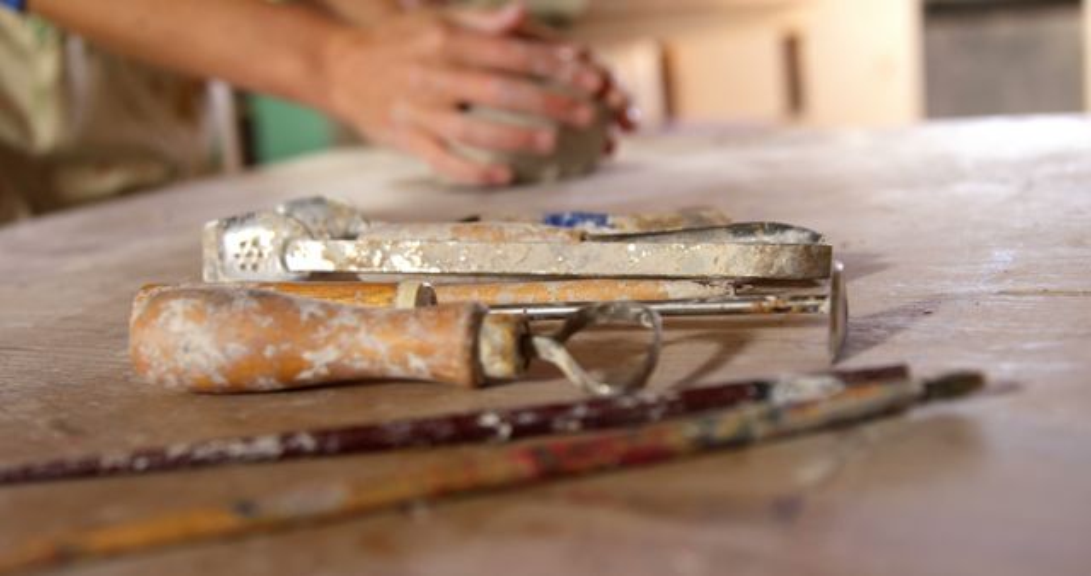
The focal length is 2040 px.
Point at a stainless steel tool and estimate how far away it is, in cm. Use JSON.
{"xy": [495, 249], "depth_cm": 62.2}
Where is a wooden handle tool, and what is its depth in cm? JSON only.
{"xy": [495, 290], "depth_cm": 60.1}
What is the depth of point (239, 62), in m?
1.043
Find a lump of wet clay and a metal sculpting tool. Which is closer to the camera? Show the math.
Lump of wet clay: at (536, 164), depth ≈ 98.4 cm
Metal sculpting tool: at (588, 293), depth ≈ 59.5 cm
Depths: 59.5 < 98.4
Answer: metal sculpting tool
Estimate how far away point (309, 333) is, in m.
0.536
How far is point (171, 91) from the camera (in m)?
1.376
